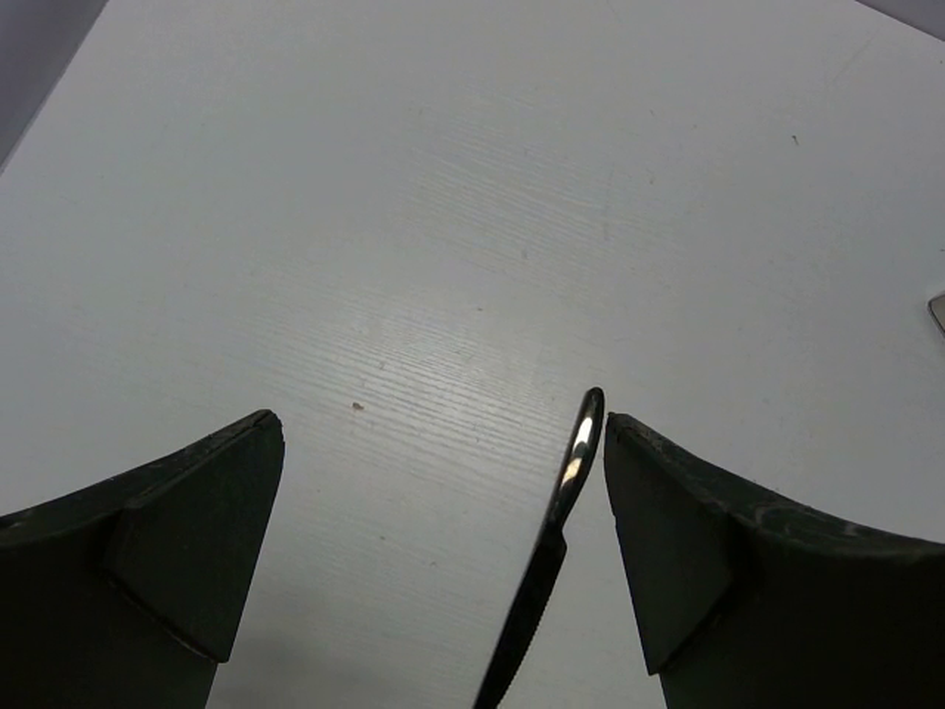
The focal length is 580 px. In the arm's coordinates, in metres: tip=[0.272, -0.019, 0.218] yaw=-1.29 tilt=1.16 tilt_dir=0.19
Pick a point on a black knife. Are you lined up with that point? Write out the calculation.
Black knife: at (550, 553)
Going straight down, the gripper lands at: (378, 478)
Error right in the image ~ 0.106 m
Error up in the image ~ -0.043 m
Image right, in the arm's axes = (cos(yaw), sin(yaw)) = (cos(-1.29), sin(-1.29)) = (0.277, -0.961)
Image up, in the arm's axes = (-sin(yaw), cos(yaw)) = (0.961, 0.277)
Move = error right * image right + error up * image up = 0.106 * (0.277, -0.961) + (-0.043) * (0.961, 0.277) = (-0.012, -0.114) m
New position = tip + move = (0.272, -0.019) + (-0.012, -0.114) = (0.260, -0.133) m
Distance to move = sqrt((-0.012)**2 + (-0.114)**2) = 0.115 m
Lined up (within 0.02 m)? 0.115 >= 0.02, so no
